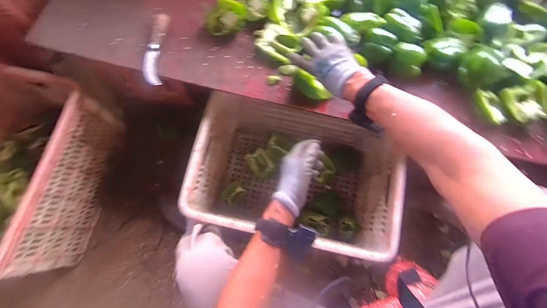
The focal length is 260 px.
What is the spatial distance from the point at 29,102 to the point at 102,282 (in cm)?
84.1

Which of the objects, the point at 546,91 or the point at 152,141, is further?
the point at 152,141

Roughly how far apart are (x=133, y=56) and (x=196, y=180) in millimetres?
355

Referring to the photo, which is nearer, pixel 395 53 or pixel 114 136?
pixel 395 53

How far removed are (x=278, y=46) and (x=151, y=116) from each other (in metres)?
0.658

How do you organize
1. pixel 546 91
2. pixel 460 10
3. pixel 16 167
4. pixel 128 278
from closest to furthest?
pixel 546 91 → pixel 460 10 → pixel 128 278 → pixel 16 167

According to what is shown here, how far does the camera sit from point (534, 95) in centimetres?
62.6

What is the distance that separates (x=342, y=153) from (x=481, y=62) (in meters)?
0.528

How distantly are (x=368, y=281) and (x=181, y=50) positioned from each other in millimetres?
960

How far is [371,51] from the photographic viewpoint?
660 mm

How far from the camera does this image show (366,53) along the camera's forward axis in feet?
2.190

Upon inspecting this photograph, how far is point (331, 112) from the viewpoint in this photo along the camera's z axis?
63.6cm

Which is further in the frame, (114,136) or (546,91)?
(114,136)

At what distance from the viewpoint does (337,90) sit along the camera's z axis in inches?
19.55

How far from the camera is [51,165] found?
0.717 meters

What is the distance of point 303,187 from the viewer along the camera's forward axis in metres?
0.455

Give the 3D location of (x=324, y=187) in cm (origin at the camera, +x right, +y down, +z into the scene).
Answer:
(18.8, 12.4, 94.0)

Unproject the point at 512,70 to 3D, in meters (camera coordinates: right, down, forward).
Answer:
(0.611, -0.214, 0.652)

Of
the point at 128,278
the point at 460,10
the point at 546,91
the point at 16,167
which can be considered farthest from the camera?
the point at 16,167

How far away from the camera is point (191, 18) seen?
694mm

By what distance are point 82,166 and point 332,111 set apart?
2.653 feet

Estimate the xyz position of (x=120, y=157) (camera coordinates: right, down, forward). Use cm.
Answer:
(-60.1, 1.6, 100.6)

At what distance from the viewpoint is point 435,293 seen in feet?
1.870
